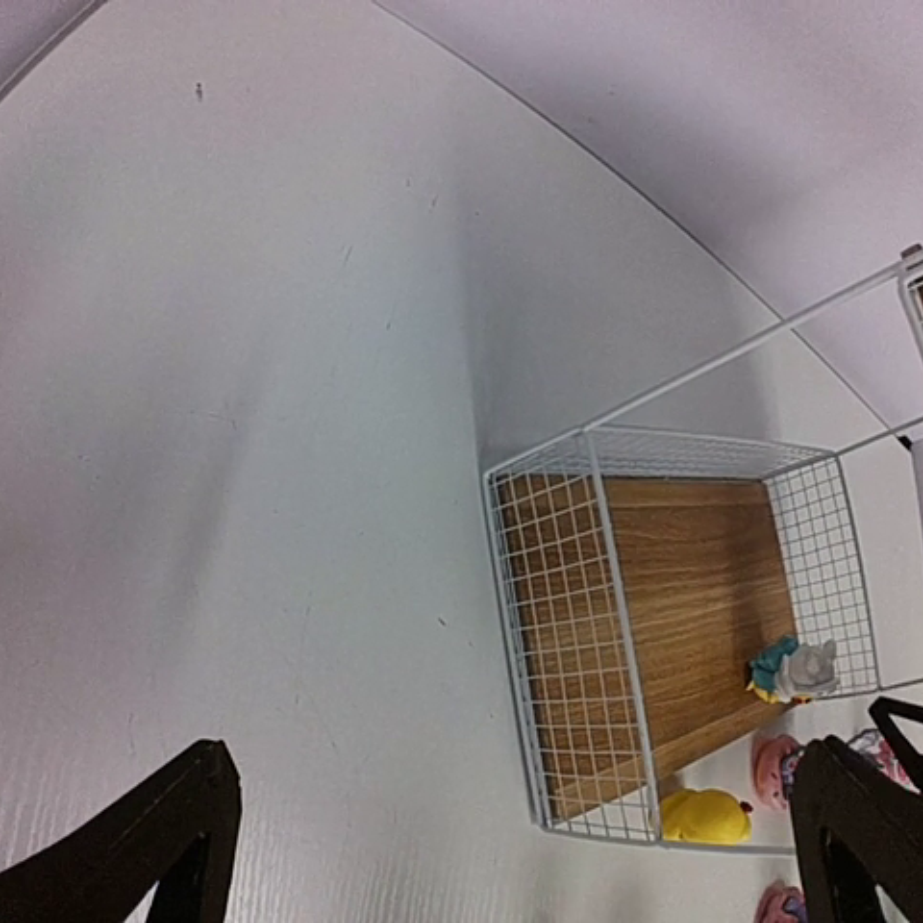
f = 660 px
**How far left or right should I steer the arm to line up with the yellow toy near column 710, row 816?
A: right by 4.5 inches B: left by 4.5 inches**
A: right by 4.5 inches

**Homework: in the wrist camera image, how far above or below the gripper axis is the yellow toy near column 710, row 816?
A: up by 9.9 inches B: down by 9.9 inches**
B: down by 9.9 inches

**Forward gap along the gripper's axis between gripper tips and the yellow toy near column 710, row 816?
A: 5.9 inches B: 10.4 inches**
A: 5.9 inches

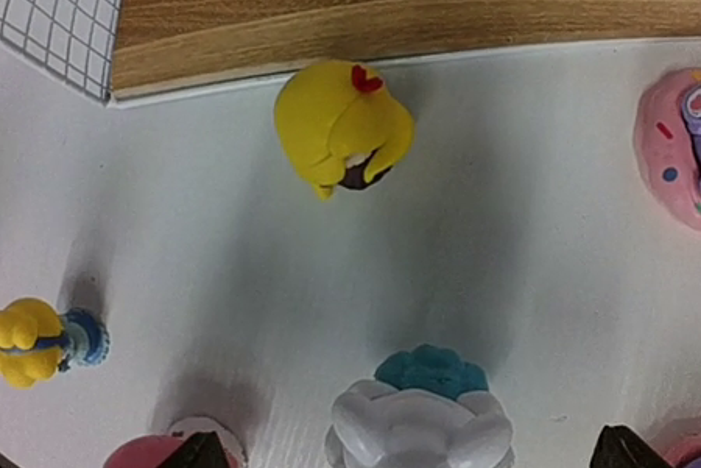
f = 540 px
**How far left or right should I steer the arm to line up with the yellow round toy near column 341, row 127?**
left by 0.7 inches

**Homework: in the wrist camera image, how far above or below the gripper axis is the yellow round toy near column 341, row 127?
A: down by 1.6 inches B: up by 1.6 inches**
B: up by 1.6 inches

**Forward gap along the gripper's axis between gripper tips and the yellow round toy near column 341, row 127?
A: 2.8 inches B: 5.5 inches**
A: 2.8 inches

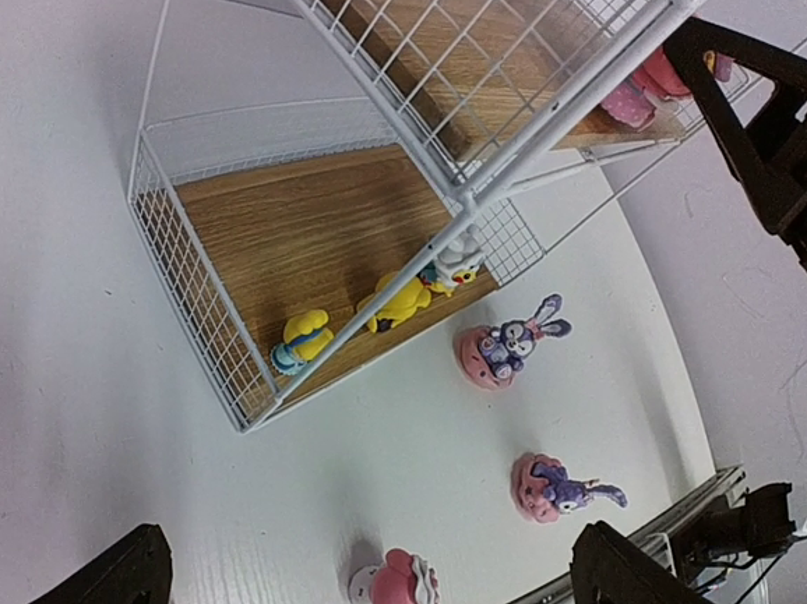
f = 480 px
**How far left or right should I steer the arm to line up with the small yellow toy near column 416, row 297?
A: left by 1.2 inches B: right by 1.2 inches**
B: right by 1.2 inches

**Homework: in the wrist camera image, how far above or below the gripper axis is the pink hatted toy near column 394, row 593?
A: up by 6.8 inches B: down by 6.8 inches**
B: down by 6.8 inches

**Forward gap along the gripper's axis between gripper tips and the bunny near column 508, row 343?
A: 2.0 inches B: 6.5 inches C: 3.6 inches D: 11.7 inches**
D: 11.7 inches

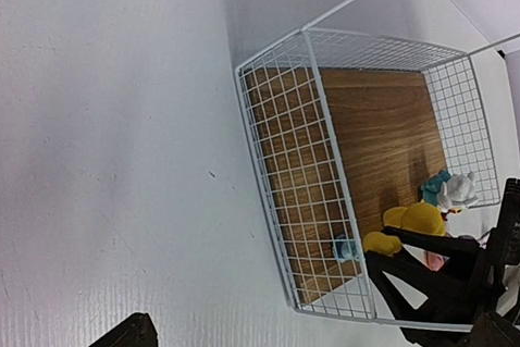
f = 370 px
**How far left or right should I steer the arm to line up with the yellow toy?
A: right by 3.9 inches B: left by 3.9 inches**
A: right by 3.9 inches

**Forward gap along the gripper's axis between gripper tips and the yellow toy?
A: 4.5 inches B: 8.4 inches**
B: 8.4 inches

